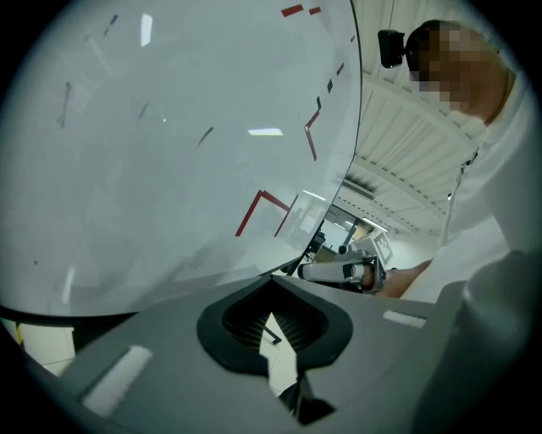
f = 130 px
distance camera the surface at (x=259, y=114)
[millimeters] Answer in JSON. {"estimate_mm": 121}
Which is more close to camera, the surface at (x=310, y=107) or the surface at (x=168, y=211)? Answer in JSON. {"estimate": "surface at (x=168, y=211)"}
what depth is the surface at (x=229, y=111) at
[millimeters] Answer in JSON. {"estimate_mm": 96}
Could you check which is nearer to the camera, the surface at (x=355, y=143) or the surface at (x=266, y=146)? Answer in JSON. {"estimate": "surface at (x=266, y=146)"}
